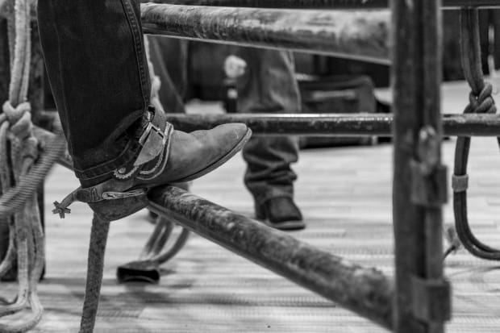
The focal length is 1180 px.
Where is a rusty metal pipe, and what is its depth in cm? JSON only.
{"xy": [277, 30], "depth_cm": 166.2}
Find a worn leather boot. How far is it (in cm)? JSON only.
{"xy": [159, 166], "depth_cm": 204.9}
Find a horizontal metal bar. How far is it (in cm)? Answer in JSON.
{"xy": [273, 251], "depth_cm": 169.4}
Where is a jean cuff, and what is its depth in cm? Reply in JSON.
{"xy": [111, 163], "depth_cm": 204.2}
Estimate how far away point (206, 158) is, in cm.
209.6
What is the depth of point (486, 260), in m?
2.88
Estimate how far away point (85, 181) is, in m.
2.07
